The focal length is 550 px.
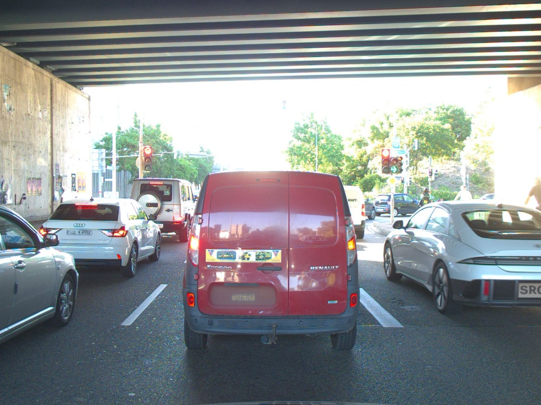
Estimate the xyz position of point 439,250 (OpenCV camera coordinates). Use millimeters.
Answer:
(2386, 643, 7704)

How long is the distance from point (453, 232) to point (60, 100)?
536 inches

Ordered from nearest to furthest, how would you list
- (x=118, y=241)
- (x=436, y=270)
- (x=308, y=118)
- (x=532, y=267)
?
1. (x=532, y=267)
2. (x=436, y=270)
3. (x=118, y=241)
4. (x=308, y=118)

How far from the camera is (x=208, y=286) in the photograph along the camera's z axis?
5.06 meters

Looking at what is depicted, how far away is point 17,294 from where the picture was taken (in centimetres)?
486

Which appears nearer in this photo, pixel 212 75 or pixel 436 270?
pixel 436 270

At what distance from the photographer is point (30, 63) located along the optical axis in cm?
1483

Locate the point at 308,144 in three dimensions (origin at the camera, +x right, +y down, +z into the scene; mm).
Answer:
(5305, -7547, 75105)

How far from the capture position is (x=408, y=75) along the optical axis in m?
18.4

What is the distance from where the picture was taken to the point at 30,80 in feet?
48.7

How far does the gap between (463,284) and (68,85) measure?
587 inches

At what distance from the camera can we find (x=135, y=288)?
9072 millimetres

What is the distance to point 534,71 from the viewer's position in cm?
1791

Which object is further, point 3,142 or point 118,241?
point 3,142

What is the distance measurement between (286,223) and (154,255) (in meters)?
8.08

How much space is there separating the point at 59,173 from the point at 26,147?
94.9 inches

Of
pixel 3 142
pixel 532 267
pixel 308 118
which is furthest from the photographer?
pixel 308 118

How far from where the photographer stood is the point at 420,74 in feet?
60.3

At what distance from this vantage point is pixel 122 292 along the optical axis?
8727 mm

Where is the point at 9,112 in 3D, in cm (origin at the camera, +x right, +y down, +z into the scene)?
(-649, -215, 1359)

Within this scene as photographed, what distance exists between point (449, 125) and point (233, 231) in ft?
241

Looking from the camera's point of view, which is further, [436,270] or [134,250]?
[134,250]

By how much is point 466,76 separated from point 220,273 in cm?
1550
